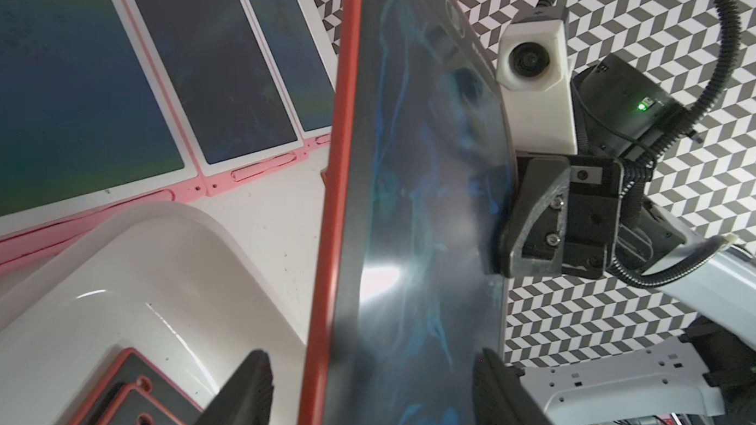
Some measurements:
left-right and up-down from the gripper axis to the tablet near (418, 41) = Right: 2.5 centimeters and up: 6.5 centimeters.
the tablet near (418, 41) approach depth from the fingertips = 6.6 centimeters.
